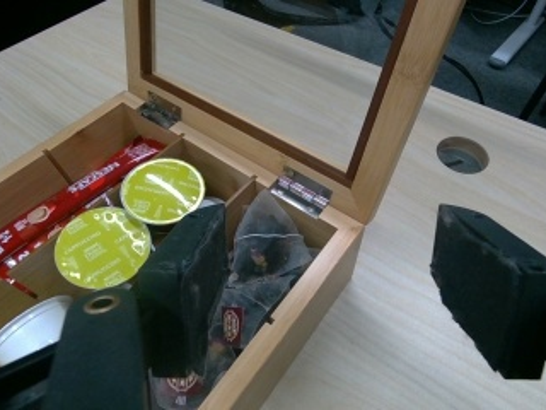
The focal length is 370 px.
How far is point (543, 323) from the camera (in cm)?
6.8
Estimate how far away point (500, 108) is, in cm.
135.4
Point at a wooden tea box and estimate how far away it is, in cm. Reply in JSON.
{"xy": [261, 142], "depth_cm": 25.0}
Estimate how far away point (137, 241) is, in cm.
23.1
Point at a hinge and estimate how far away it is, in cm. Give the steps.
Position in the image: (294, 187)
Edges: (293, 205), (309, 179)
Size in the image = √((309 − 293)² + (205 − 179)²) = 31 px
Physical size ≈ 2.0 cm
Depth = focal length × physical size ÷ size in the image = 370 × 2.0 ÷ 31 = 23.9 cm
